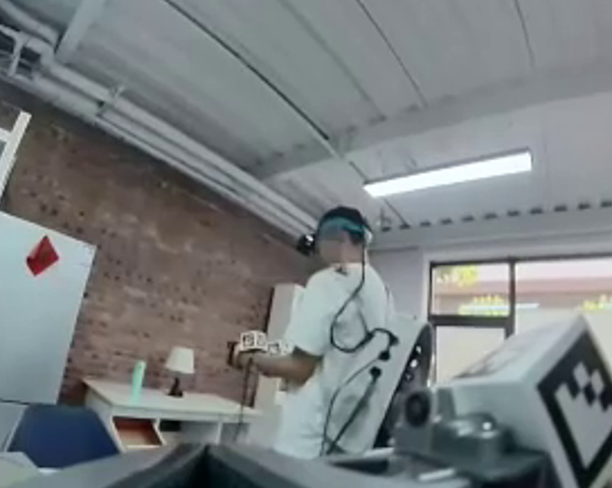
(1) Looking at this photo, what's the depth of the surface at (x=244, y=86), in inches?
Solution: 90.1 in
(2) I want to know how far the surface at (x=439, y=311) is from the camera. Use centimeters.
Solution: 400.9 cm
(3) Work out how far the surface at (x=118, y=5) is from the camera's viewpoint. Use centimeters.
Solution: 157.6 cm
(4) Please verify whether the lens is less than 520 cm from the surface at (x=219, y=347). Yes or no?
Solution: yes
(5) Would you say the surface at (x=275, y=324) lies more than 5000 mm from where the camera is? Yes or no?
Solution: no
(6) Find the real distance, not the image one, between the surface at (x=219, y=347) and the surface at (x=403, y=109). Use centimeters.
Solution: 239.6 cm
